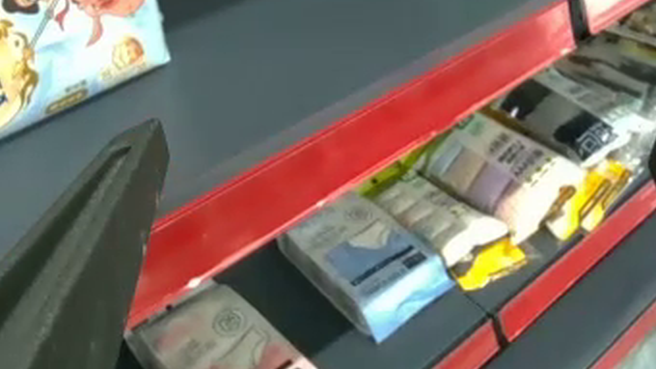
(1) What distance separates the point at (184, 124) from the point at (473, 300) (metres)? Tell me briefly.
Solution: Approximately 0.515 metres.
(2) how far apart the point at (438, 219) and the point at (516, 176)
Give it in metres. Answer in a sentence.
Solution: I get 0.117 metres.
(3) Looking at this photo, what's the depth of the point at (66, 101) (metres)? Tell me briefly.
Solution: Approximately 0.370 metres.
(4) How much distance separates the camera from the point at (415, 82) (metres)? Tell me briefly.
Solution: Close to 0.387 metres.
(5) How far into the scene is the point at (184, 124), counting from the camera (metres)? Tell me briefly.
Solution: Somewhere near 0.358 metres.
